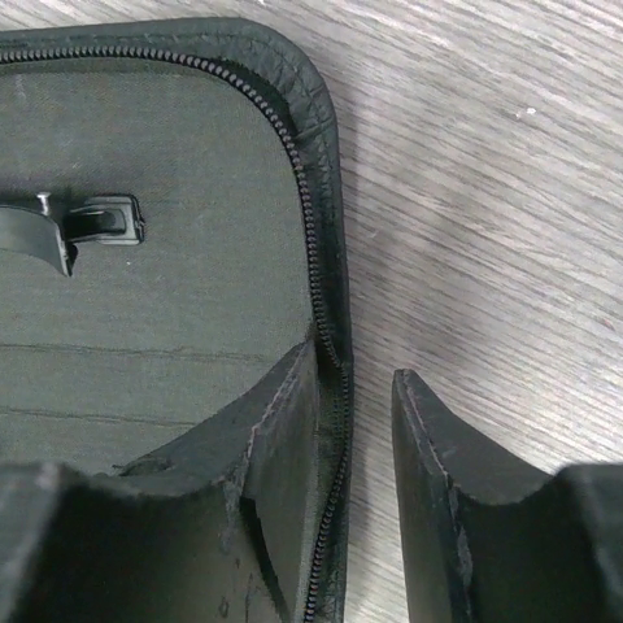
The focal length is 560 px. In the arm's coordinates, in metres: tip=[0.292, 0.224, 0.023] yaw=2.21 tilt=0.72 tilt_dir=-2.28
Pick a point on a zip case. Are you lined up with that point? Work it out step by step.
Zip case: at (79, 353)
Going straight down, the gripper lands at: (347, 373)
Gap right in the image ≈ -0.083 m
Gap up in the image ≈ 0.001 m
Image right, in the arm's axes = (cos(yaw), sin(yaw)) = (cos(2.21), sin(2.21)) = (-0.597, 0.803)
Image up, in the arm's axes = (-sin(yaw), cos(yaw)) = (-0.803, -0.597)
Move = gap right · image right + gap up · image up = -0.083 · (-0.597, 0.803) + 0.001 · (-0.803, -0.597) = (0.049, -0.067) m
Goal = tip + move = (0.292, 0.224) + (0.049, -0.067) = (0.341, 0.157) m
Distance to move = √(0.049² + (-0.067)²) = 0.083 m
Lined up (within 0.02 m)? 0.083 ≥ 0.02, so no
